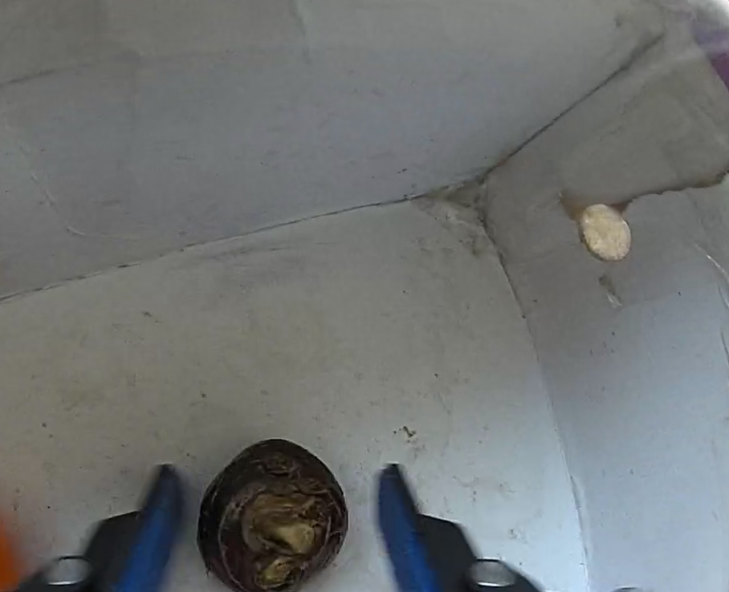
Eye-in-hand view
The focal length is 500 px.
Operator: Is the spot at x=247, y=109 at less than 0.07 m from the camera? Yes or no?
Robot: no
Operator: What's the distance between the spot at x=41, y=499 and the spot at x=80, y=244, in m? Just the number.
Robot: 0.067
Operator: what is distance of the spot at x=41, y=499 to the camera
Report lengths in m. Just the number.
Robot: 0.098
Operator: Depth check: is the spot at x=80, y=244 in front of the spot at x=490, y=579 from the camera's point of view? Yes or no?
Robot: no
